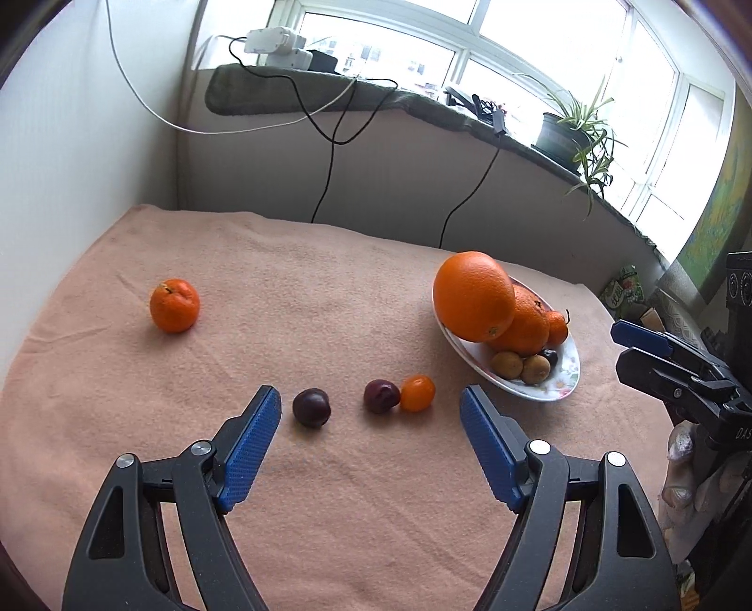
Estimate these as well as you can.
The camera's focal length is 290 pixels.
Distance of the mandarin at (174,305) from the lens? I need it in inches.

Around 6.8 inches.

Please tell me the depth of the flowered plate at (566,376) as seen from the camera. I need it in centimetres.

The depth is 23.3 centimetres.

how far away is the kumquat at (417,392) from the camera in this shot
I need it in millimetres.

It's about 191 millimetres away.

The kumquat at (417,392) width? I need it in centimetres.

It measures about 2.5 centimetres.

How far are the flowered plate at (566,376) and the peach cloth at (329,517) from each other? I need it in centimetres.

Around 24.6 centimetres.

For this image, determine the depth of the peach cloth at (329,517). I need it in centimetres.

12.9 centimetres.

